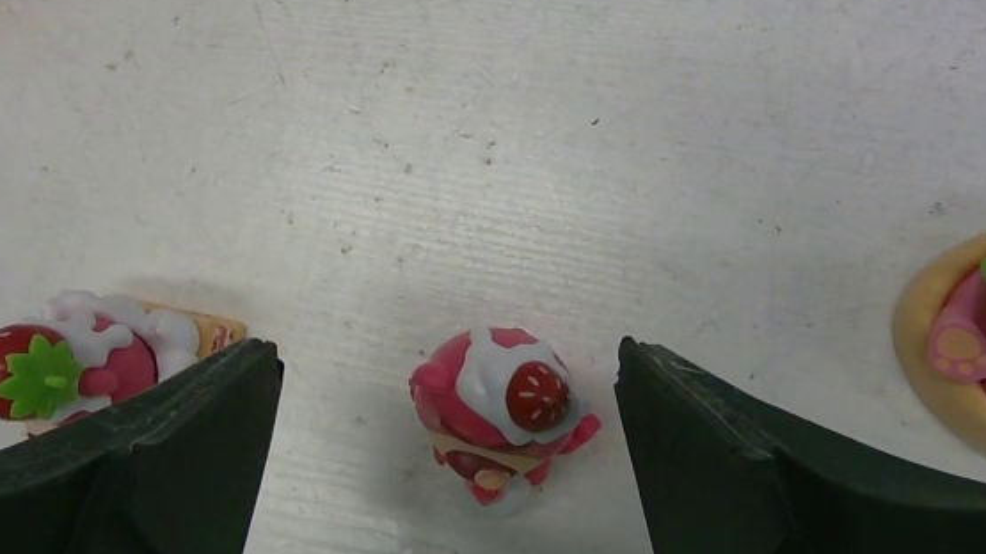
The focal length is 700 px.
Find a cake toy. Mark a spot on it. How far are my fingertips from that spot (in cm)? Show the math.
Where the fingertips would meet: at (437, 329), depth ≈ 14.9 cm
Cake toy: at (500, 411), depth ≈ 13.9 cm
Ahead = object depth − fingertip depth = 13.9 − 14.9 = -1.0 cm
Right of the fingertips ≈ 1.3 cm
Down from the fingertips ≈ 1.5 cm
Straight-line distance = √(ahead² + right² + down²) = √((-1.0)² + 1.3² + 1.5²) = 2.2 cm
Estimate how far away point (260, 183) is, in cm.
21.9
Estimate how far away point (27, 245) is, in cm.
22.8
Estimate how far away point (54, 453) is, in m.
0.08
